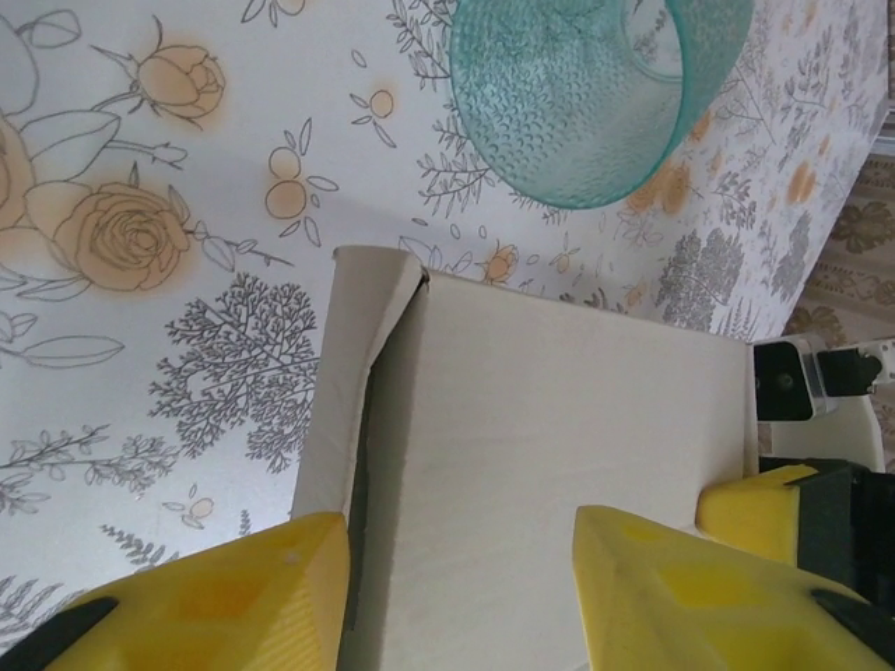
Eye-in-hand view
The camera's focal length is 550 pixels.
Are my fingertips within 4 in of the paper box at (560,448)? Answer: yep
what sideways move puts the gripper in line with the teal cup at (595,84)? Answer: right: 2.2 in
In the picture from the camera on the wrist, what's the up/down difference between the teal cup at (595,84) and the gripper's direction line? Answer: up: 2.7 in
Along the approach direction, how far must the gripper still advance to reach the teal cup at (595,84)? Answer: 6.8 in
